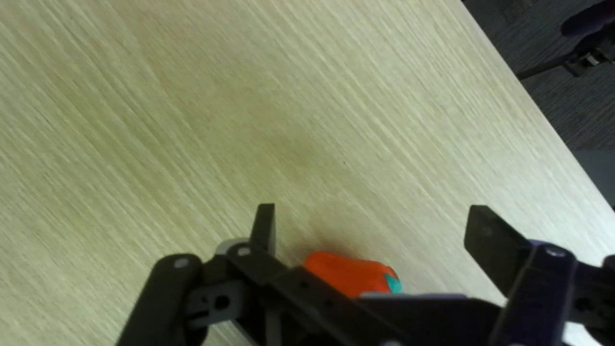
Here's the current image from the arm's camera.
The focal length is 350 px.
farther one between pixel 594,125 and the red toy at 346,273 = pixel 594,125
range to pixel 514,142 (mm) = 212
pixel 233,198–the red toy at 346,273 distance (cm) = 7
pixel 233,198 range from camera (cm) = 20
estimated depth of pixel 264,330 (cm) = 10
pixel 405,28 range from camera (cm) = 20
